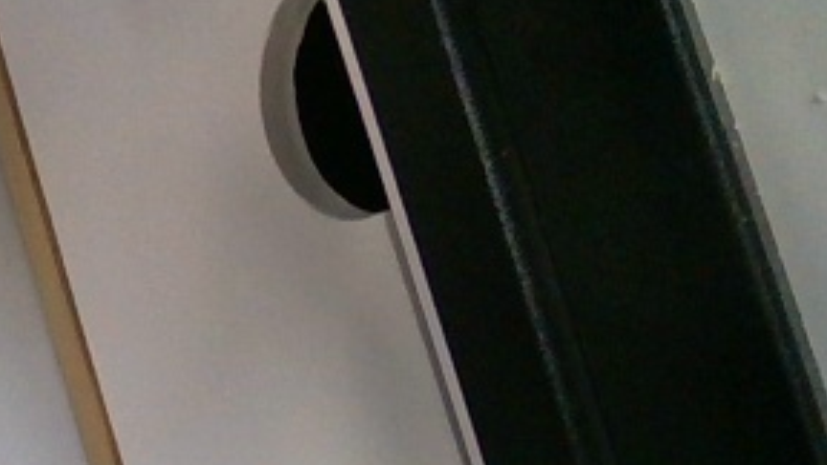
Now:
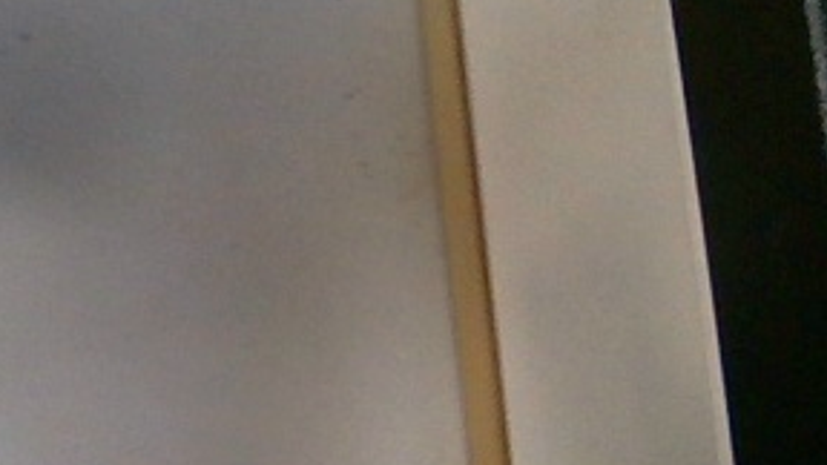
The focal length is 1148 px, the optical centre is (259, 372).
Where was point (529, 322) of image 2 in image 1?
[67, 181]
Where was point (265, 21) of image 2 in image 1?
out of view
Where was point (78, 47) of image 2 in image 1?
out of view
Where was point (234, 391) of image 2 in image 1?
out of view
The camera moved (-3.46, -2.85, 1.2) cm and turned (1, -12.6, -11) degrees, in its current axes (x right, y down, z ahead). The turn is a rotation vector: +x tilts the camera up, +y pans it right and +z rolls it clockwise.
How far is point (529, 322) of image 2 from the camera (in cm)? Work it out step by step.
Same point in image 1: (67, 181)
Lens distortion: small
Without the rotation = (67, 181) rotated by (-1, 12.6, 11) degrees = (357, 194)
Parallax in x = 357 − 529 = -172 px
Pixels from centre = 357 − 259 = 98 px
Depth = (focal length × move right − pixels from centre × move ahead) ÷ parallax = (1148 × (-3.46) − 98 × 1.2) ÷ (-172) = (-3972.08 − 117.6) ÷ (-172) = -4089.68 ÷ (-172) = 23.8 cm
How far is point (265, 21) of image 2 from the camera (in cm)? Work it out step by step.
Same point in image 1: out of view, so can't triangulate
Estimated depth ≈ 25.2 cm
